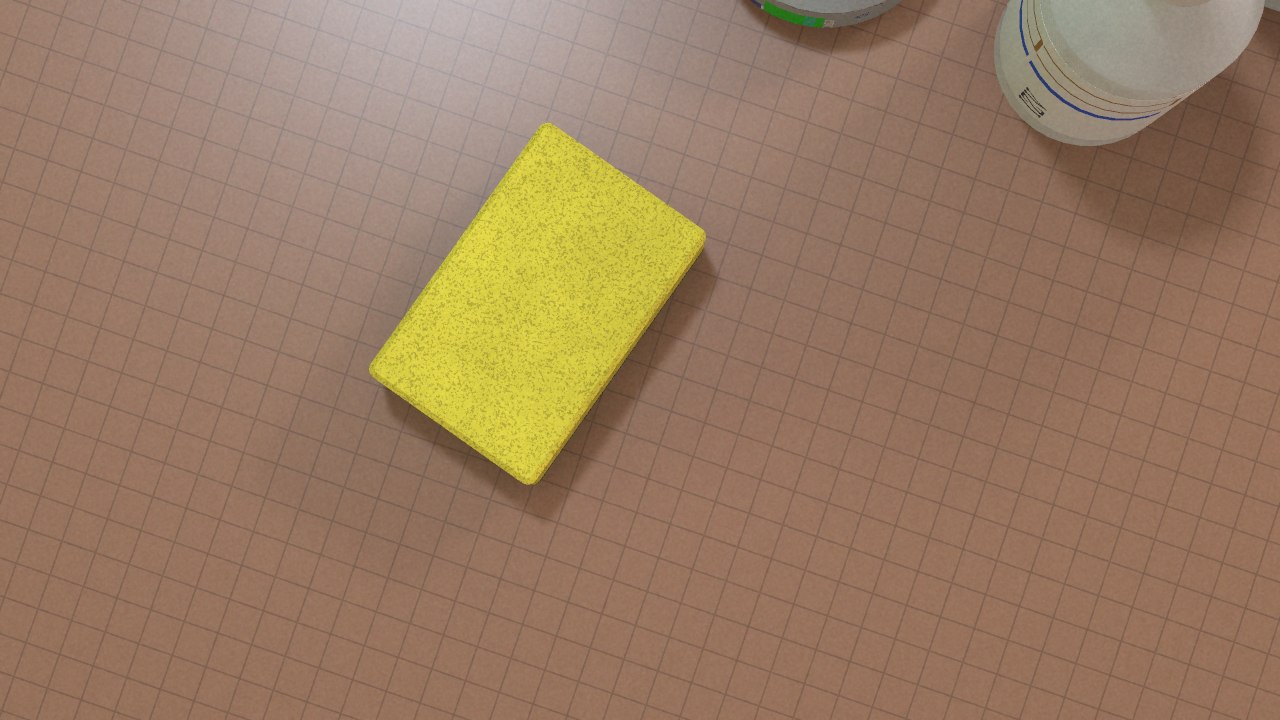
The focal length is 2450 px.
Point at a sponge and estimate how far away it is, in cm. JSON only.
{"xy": [538, 304], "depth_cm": 83.1}
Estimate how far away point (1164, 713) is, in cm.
86.3
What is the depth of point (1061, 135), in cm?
86.2
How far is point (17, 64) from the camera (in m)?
0.876
